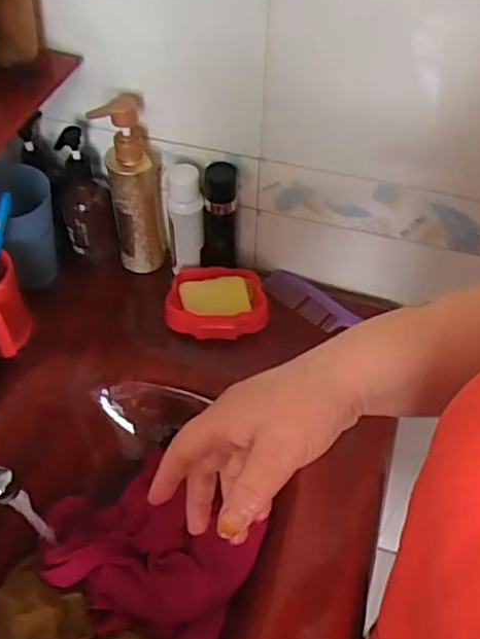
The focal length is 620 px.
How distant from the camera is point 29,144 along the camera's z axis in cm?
71.1

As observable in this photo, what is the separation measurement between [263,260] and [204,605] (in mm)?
408

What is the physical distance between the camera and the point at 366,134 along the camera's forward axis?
24.07 inches

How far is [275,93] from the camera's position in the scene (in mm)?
593

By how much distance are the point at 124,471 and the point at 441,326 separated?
1.555ft

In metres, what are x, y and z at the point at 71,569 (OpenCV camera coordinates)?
(-0.170, 0.252, 0.614)

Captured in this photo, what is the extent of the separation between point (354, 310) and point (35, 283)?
398 millimetres

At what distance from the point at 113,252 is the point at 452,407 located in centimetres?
58.2

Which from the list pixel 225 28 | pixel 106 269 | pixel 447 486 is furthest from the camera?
pixel 106 269

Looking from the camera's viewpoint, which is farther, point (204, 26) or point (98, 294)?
point (98, 294)

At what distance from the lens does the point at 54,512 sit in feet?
2.22

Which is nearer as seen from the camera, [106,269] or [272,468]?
[272,468]

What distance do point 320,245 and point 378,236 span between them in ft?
0.23

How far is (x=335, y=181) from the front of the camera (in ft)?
2.19

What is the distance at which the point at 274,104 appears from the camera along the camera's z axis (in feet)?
1.99

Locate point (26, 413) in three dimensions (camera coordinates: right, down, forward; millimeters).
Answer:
(-241, 106, 689)

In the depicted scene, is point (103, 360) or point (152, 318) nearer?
point (103, 360)

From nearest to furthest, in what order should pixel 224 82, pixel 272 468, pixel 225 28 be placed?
pixel 272 468, pixel 225 28, pixel 224 82

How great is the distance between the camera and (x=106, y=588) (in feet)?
1.96

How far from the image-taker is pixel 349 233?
0.71m

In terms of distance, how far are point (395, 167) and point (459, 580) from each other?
48.4cm

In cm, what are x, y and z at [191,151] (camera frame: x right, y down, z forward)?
(-5.5, -18.9, 69.5)

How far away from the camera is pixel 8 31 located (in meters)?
0.57
